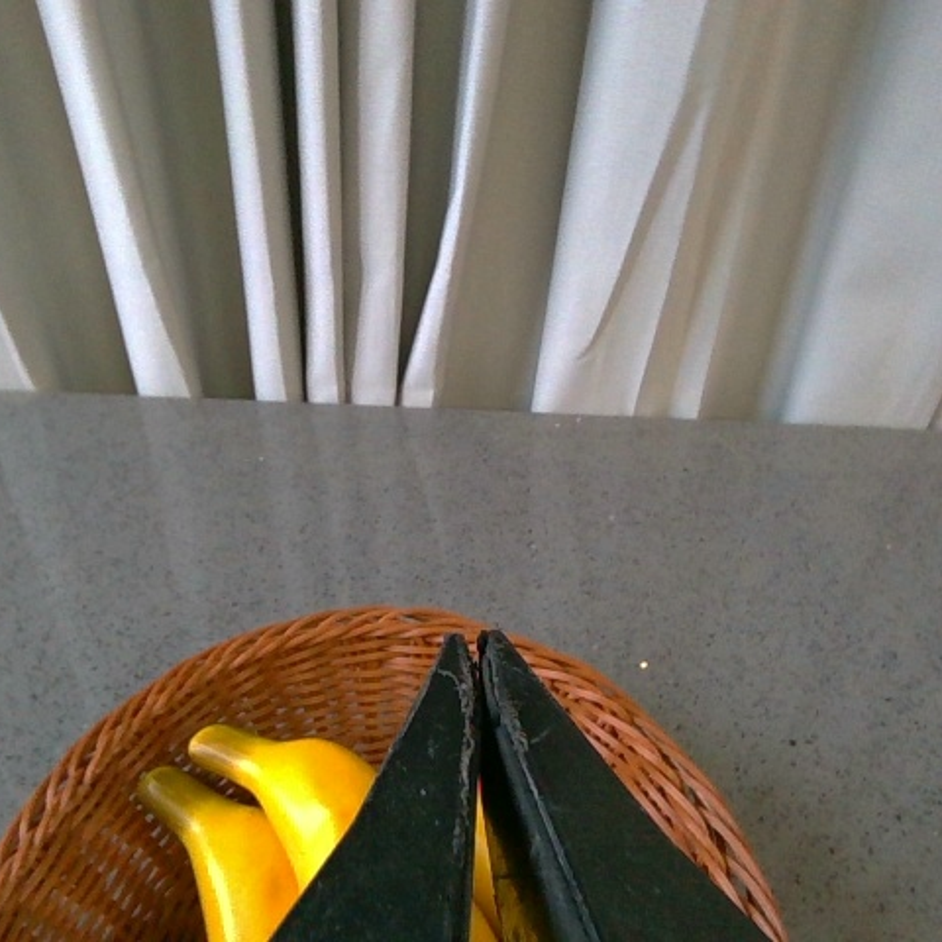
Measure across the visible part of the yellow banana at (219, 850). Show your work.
Physical span ≈ 2.7 cm
Endpoints: (193, 864), (269, 827)
Span in the image = √((269 − 193)² + (864 − 827)²) = 85 px
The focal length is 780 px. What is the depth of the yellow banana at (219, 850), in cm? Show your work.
Depth = focal length × physical span ÷ span in the image = 780 × 2.7 ÷ 85 = 24.8 cm
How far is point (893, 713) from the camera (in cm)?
36.5
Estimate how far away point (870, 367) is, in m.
0.543
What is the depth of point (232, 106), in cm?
46.6
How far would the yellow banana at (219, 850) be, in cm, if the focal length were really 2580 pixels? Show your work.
Depth = focal length × physical span ÷ span in the image = 2580 × 2.7 ÷ 85 = 82.0 cm
